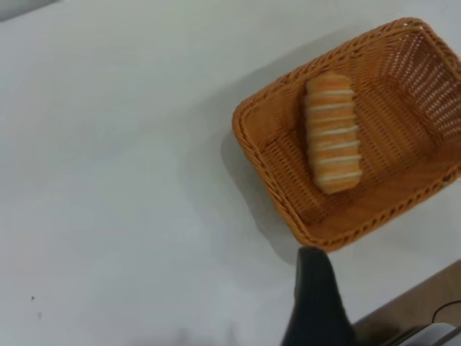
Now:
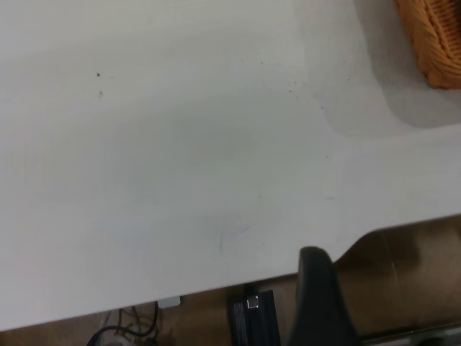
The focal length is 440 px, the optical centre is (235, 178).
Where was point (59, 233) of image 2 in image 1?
out of view
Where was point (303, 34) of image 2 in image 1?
[214, 231]
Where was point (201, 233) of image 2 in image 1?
out of view
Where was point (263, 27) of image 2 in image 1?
[180, 232]
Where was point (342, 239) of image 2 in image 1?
out of view
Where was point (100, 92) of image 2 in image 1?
[47, 331]
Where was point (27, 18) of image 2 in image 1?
out of view
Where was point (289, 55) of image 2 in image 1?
[207, 253]
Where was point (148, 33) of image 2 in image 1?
[79, 261]
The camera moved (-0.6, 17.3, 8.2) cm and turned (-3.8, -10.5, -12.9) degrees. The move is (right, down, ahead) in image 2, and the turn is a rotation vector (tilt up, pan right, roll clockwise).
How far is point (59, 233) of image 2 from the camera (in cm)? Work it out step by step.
In image 1: out of view, so can't triangulate
Depth ≈ 38.4 cm
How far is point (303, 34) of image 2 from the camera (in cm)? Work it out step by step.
In image 1: (214, 231)
Lens distortion: small
With the camera's turn undone = (214, 231) rotated by (3.8, 10.5, 12.9) degrees = (286, 205)
Shift in y = 205 − 34 = 171 px
Pixels from centre = 205 − 178 = 27 px
Depth = (focal length × move down − pixels from centre × move ahead) ÷ shift = (440 × 17.3 − 27 × 8.2) ÷ 171 = (7612 − 221.4) ÷ 171 = 7390.6 ÷ 171 = 43.2 cm
